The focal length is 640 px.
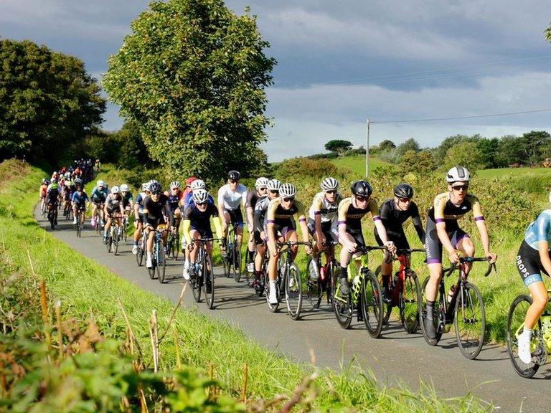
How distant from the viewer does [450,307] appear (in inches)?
328

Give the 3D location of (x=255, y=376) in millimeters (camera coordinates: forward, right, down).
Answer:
(5812, -178, 1538)

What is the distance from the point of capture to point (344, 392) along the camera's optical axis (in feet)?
16.8

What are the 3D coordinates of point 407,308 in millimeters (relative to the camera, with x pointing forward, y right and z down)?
(10273, 2110, 1630)

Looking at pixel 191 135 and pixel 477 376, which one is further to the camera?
pixel 191 135

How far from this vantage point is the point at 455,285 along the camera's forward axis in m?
8.26

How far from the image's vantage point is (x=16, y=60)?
215 ft

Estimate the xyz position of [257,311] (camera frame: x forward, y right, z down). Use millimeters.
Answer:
(11007, -313, 1797)

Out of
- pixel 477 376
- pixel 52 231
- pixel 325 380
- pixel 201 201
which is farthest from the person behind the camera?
pixel 52 231

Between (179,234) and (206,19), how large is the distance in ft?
50.7

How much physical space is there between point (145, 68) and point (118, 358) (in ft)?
91.2

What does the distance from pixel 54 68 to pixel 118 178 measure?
2418cm

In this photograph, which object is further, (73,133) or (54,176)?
(73,133)

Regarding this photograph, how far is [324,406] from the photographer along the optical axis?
413 centimetres

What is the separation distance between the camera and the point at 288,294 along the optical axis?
10657mm

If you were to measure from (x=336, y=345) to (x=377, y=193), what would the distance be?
1174cm

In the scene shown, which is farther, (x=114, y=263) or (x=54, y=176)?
(x=54, y=176)

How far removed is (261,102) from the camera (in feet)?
99.2

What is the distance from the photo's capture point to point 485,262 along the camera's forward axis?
12.4m

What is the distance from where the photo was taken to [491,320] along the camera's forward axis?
9.09m

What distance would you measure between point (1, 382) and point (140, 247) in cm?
1442

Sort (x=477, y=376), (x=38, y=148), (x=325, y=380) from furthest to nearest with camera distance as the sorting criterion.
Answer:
1. (x=38, y=148)
2. (x=477, y=376)
3. (x=325, y=380)

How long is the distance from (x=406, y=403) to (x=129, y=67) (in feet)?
90.9
